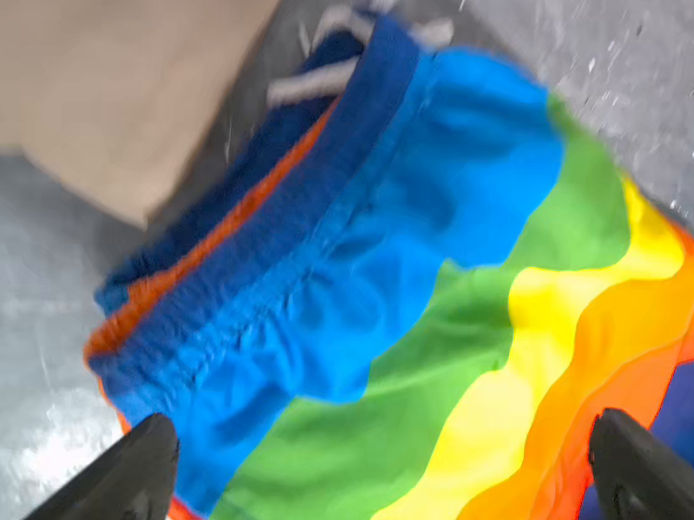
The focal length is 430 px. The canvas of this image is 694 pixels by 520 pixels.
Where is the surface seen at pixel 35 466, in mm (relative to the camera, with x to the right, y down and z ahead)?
(-109, 67, 173)

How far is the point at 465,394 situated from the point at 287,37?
0.16 metres

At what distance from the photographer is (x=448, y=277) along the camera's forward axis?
157 mm

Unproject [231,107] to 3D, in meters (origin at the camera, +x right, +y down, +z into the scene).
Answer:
(-0.047, -0.060, 0.176)

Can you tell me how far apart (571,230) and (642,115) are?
20.9cm

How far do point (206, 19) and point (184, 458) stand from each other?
0.463ft

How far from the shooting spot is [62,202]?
16.0 centimetres

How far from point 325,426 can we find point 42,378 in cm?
10.2

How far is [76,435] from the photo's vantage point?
0.18 m

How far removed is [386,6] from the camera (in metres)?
0.20

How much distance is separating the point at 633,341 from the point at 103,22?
0.27m

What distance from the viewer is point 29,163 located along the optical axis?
0.15 m

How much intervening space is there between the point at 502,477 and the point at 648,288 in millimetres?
115

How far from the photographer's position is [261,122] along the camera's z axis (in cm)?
18.1

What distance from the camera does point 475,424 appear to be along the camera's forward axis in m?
0.18

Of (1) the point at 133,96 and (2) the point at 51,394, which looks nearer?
(1) the point at 133,96

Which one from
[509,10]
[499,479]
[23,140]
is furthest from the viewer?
[509,10]

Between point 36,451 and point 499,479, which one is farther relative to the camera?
point 499,479

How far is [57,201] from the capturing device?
15.9 centimetres

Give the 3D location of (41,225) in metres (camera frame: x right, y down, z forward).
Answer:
(-0.105, -0.012, 0.159)

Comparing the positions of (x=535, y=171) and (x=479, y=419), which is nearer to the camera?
(x=535, y=171)

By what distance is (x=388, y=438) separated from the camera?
16.8cm

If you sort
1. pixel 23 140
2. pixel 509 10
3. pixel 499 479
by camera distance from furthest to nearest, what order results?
pixel 509 10 > pixel 499 479 > pixel 23 140
